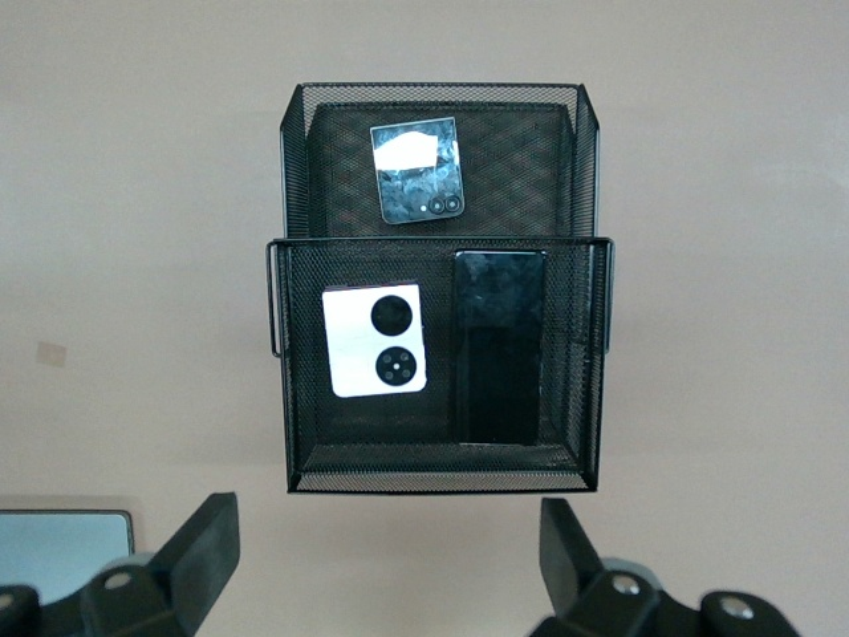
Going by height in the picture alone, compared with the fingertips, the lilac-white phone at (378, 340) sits higher.
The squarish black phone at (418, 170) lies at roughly 43.8 cm from the camera.
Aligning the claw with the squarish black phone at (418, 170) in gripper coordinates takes 0.6 cm right and 15.5 cm up.
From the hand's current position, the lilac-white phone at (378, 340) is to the left.
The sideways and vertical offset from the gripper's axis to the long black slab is 7.1 cm right and 1.2 cm up.
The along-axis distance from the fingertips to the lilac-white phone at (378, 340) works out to 23.7 cm.
